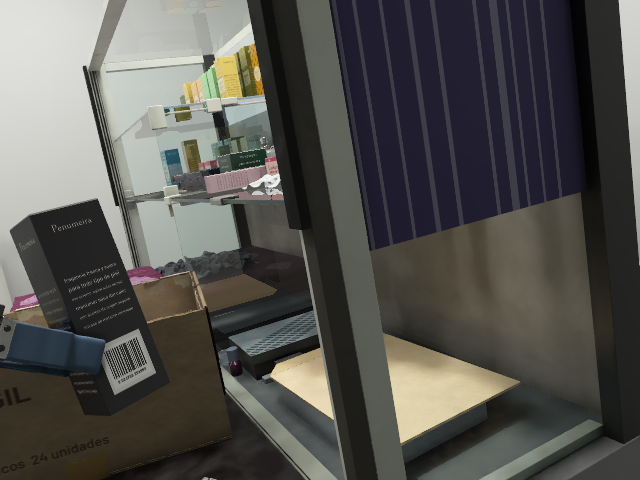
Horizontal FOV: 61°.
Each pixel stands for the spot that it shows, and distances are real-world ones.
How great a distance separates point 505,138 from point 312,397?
515 mm

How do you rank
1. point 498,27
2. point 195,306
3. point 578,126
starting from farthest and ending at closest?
point 195,306, point 578,126, point 498,27

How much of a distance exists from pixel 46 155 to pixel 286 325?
2.08 m

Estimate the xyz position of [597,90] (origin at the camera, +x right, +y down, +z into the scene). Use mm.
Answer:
(333, -179, 646)

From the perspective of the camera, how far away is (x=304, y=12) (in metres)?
0.47

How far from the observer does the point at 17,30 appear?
2.66 meters

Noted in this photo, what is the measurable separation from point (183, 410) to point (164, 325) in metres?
0.12

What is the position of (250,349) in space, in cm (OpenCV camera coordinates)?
(-14.9, 23.5, 115.4)

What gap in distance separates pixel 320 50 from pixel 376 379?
316 mm

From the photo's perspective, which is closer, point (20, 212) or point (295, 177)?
point (295, 177)

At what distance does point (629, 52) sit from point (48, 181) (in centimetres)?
259.9

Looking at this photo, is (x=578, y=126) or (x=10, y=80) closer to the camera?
(x=578, y=126)

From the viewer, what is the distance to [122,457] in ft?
2.25

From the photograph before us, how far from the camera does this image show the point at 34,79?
270.9 centimetres

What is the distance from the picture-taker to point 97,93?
1793mm

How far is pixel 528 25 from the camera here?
615 mm

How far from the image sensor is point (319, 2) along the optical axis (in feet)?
1.56

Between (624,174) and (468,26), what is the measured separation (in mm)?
287

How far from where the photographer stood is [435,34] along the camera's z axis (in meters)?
0.56

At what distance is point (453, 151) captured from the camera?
1.901 feet

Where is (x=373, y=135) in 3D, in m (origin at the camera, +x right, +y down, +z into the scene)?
(0.053, -0.104, 0.533)

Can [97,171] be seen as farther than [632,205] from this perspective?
Yes

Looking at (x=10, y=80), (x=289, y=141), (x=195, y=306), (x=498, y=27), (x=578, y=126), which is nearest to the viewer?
(x=289, y=141)
